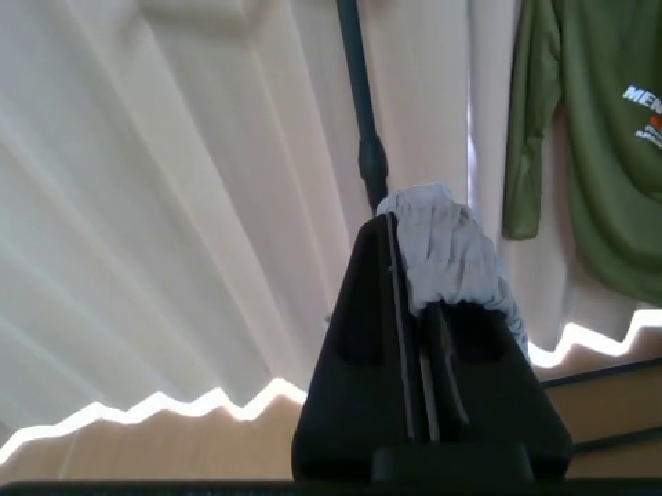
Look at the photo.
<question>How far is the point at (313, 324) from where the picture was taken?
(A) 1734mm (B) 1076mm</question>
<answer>(B)</answer>
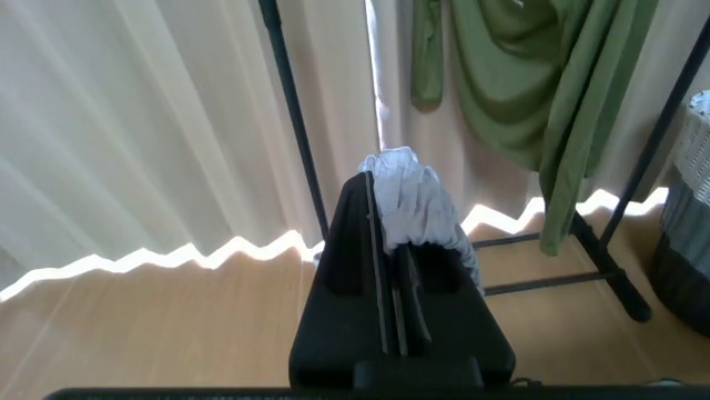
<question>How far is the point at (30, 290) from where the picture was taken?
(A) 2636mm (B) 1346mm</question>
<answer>(B)</answer>
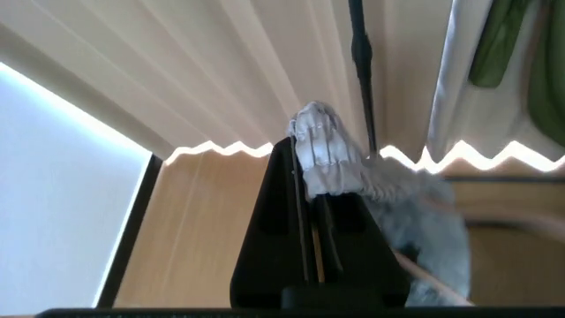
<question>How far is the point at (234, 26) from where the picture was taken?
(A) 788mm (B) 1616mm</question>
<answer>(A)</answer>
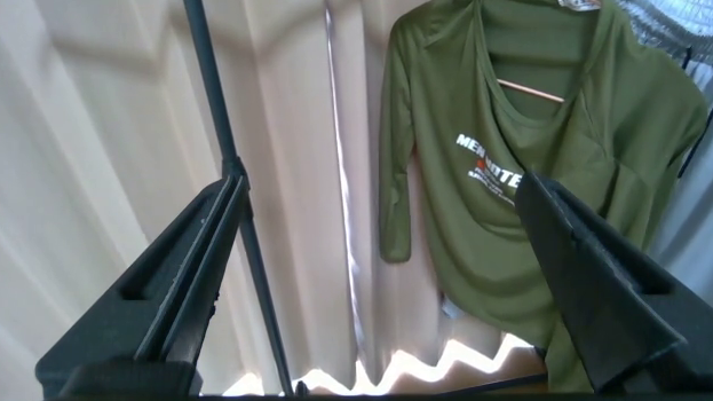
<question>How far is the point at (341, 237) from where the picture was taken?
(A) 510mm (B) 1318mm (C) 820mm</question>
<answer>(C)</answer>
